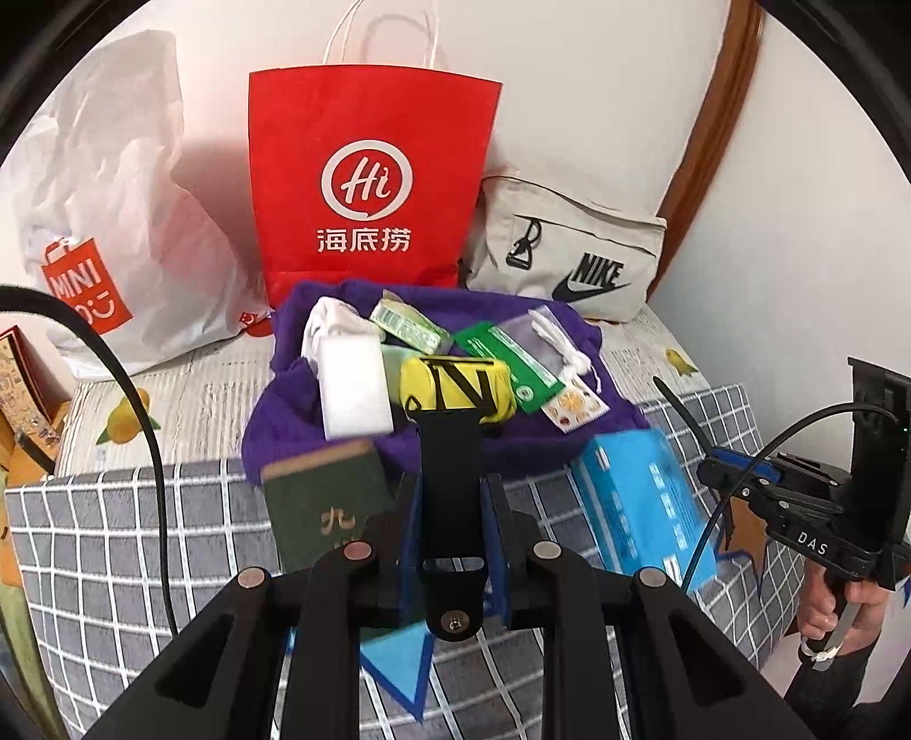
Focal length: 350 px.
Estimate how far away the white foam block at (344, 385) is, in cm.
27.5
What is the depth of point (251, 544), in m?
0.206
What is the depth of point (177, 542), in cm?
18.5
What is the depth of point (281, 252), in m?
0.312
